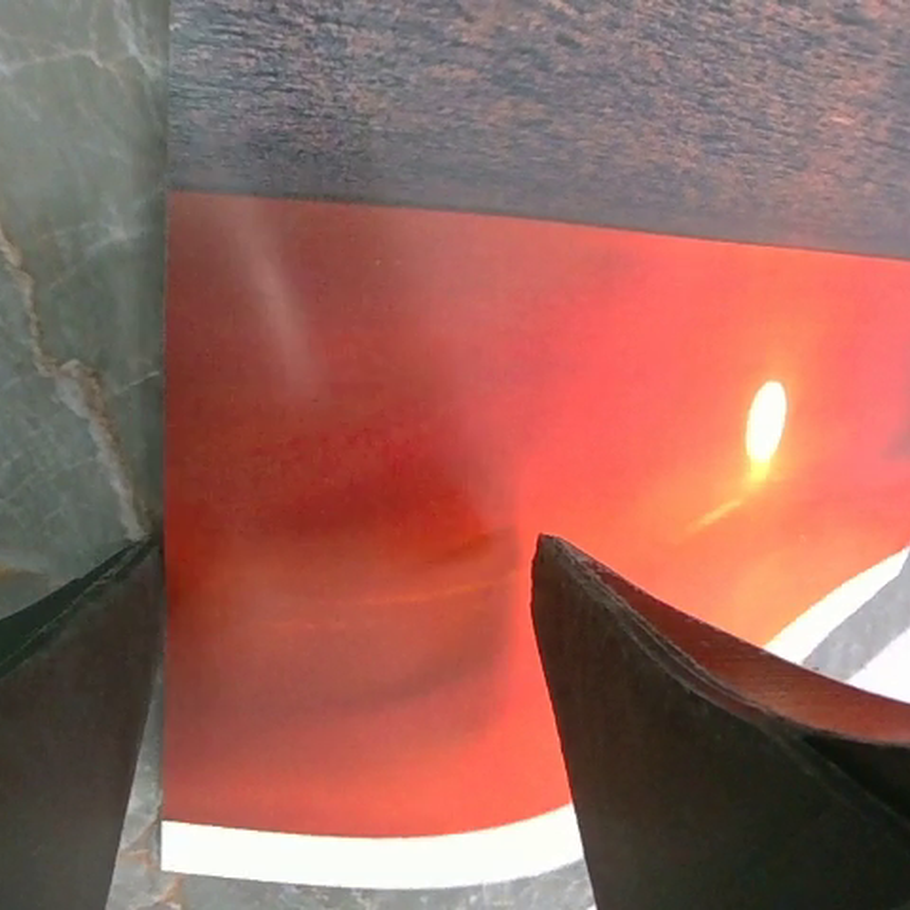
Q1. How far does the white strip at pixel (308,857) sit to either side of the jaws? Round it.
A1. left 1 centimetre

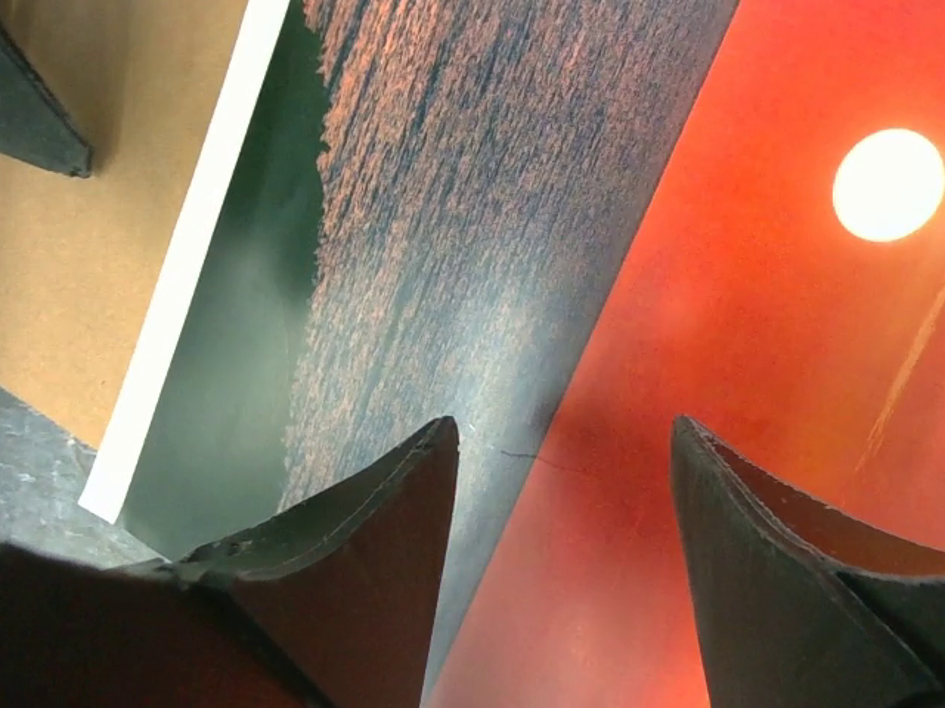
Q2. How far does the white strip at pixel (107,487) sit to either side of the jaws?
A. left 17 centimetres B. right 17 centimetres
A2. A.

